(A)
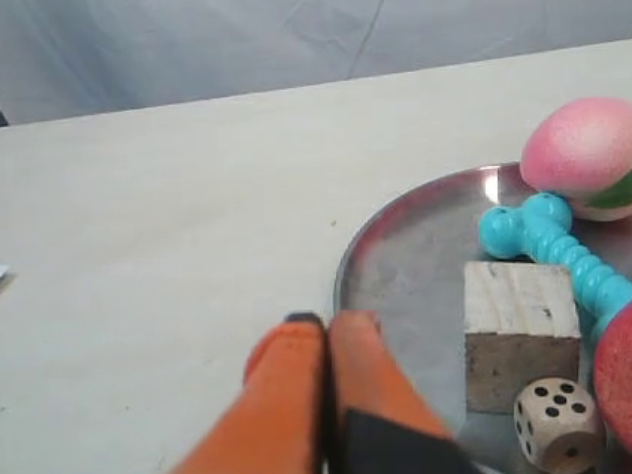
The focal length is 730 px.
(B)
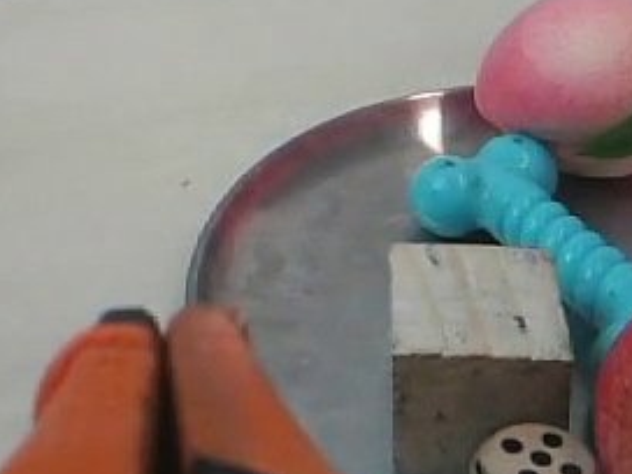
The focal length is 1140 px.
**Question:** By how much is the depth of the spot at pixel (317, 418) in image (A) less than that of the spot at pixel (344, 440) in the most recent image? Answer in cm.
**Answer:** 27.6 cm

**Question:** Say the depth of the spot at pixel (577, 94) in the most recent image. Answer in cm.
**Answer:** 44.0 cm

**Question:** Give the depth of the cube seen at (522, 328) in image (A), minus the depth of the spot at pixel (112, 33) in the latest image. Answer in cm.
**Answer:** -28.6 cm

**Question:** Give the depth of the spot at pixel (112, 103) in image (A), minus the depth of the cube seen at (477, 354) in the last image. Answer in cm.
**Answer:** 51.1 cm

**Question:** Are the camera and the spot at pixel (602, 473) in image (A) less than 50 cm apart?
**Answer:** yep

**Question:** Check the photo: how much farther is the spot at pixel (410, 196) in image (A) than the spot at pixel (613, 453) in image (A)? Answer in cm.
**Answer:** 16.5 cm

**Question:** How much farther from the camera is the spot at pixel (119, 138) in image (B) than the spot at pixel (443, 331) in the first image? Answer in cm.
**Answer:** 13.4 cm

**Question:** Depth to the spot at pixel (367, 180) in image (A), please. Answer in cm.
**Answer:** 54.1 cm

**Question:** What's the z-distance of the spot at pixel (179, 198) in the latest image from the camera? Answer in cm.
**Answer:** 48.6 cm

